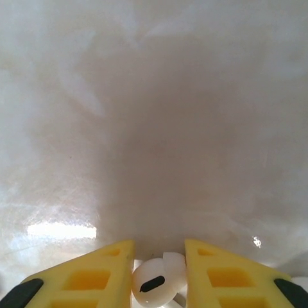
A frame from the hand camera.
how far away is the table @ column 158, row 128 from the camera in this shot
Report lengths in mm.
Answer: About 82 mm
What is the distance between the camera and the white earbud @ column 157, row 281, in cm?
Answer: About 8.6 cm
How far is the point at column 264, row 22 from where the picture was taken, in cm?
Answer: About 7.1 cm
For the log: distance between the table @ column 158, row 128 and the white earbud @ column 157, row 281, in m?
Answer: About 0.052 m
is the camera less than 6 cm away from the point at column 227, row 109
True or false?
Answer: False
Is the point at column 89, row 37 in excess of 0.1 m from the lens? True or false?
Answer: False
